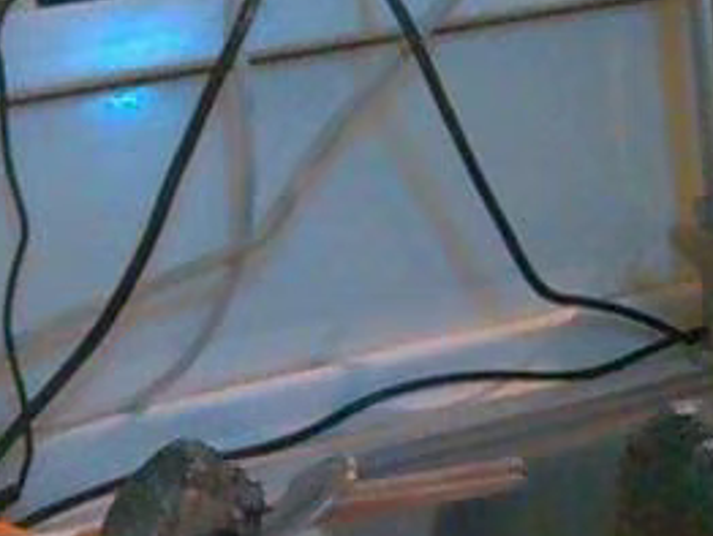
depth to the point at (x=477, y=246) (millimeters): 588
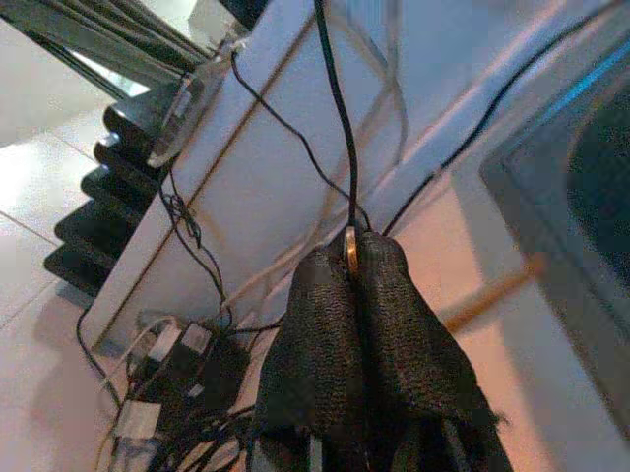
depth to the point at (x=110, y=265) (millimeters): 598
